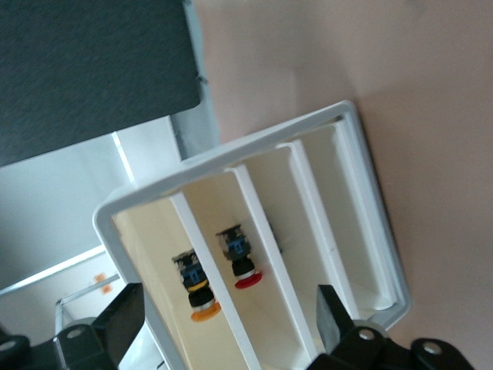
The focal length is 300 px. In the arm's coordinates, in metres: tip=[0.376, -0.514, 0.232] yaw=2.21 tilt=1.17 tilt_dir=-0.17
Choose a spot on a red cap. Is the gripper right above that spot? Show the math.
Red cap: pixel (238, 257)
Going straight down, the gripper lands at: (478, 156)
Gap right in the image: about -0.119 m
Gap up in the image: about -0.172 m
Image right, in the arm's axes = (cos(yaw), sin(yaw)) = (cos(2.21), sin(2.21)) = (-0.597, 0.803)
Image up, in the arm's axes = (-sin(yaw), cos(yaw)) = (-0.803, -0.597)
Move = gap right * image right + gap up * image up = -0.119 * (-0.597, 0.803) + (-0.172) * (-0.803, -0.597) = (0.209, 0.007) m
Target = tip + move = (0.376, -0.514) + (0.209, 0.007) = (0.585, -0.507) m
Length of the move = sqrt(0.209^2 + 0.007^2) = 0.209 m
Lined up (within 0.02 m)? 0.209 >= 0.02, so no
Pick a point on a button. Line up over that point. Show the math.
Button: pixel (197, 286)
Going straight down, the gripper lands at: (478, 156)
Gap right in the image: about -0.100 m
Gap up in the image: about -0.151 m
Image right, in the arm's axes = (cos(yaw), sin(yaw)) = (cos(2.21), sin(2.21)) = (-0.597, 0.803)
Image up, in the arm's axes = (-sin(yaw), cos(yaw)) = (-0.803, -0.597)
Move = gap right * image right + gap up * image up = -0.100 * (-0.597, 0.803) + (-0.151) * (-0.803, -0.597) = (0.181, 0.010) m
Target = tip + move = (0.376, -0.514) + (0.181, 0.010) = (0.557, -0.504) m
Length of the move = sqrt(0.181^2 + 0.010^2) = 0.181 m
Lined up to begin with (within 0.02 m)? 0.181 >= 0.02, so no
